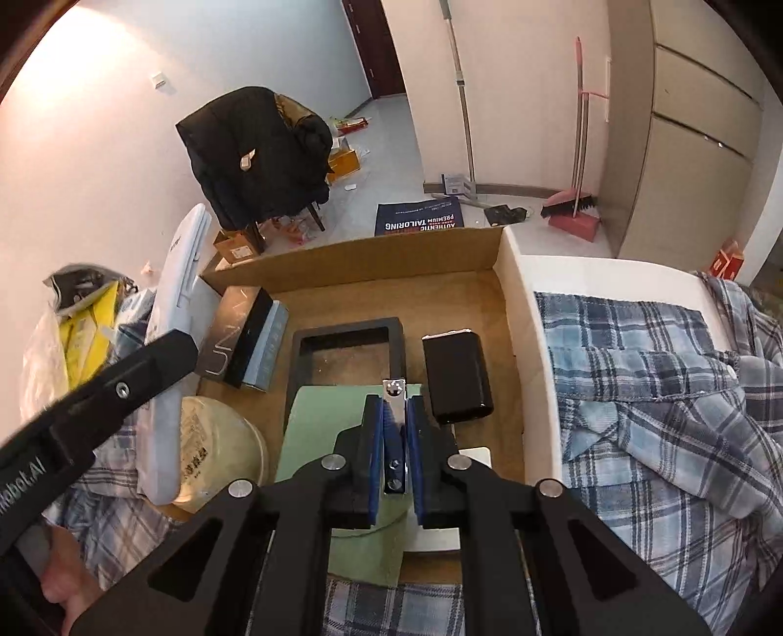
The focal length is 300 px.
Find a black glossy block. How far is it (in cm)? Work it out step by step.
Location: (456, 374)
Opposite edges: (448, 332), (465, 421)
Span in pixels = √((465 − 448)² + (421 − 332)²) = 91 px
Real span ≈ 4.4 cm
Depth = focal length × real span ÷ span in pixels = 300 × 4.4 ÷ 91 = 14.5 cm
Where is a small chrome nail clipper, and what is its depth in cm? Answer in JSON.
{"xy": [394, 407], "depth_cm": 11.4}
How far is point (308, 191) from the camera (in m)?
1.21
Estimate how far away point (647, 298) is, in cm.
16.6
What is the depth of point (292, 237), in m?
1.56
